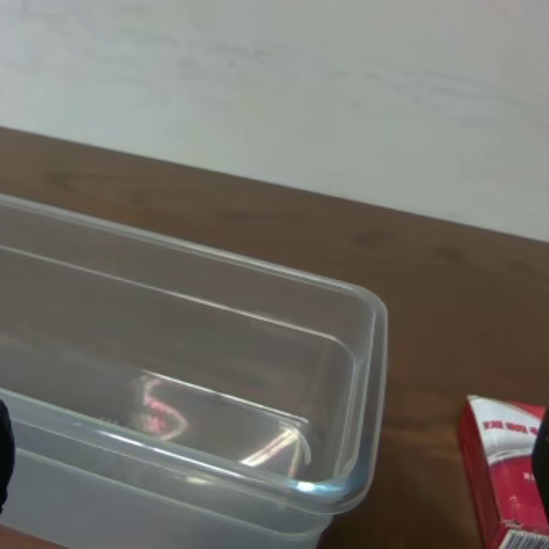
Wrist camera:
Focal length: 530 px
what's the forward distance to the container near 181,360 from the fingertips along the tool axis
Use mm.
211 millimetres.
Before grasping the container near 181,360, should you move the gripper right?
No.
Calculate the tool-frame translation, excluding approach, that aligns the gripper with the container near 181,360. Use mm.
Left 60 millimetres / down 134 millimetres.
